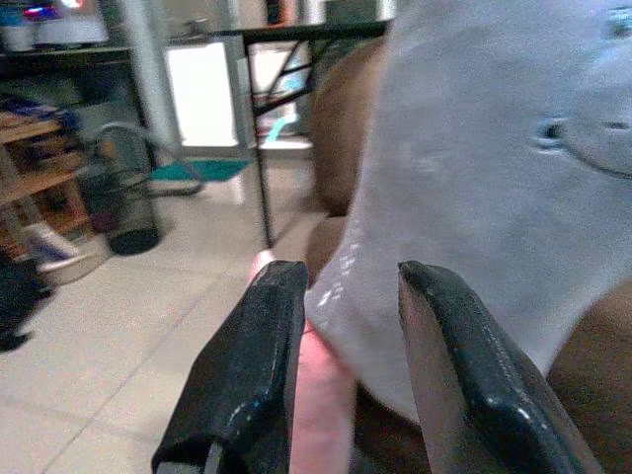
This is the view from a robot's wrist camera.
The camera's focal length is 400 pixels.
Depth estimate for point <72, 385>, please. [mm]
875 mm
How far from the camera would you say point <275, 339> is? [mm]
66 mm
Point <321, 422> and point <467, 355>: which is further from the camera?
point <321, 422>
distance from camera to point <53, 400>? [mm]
846 mm
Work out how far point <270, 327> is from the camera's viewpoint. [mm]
68 mm
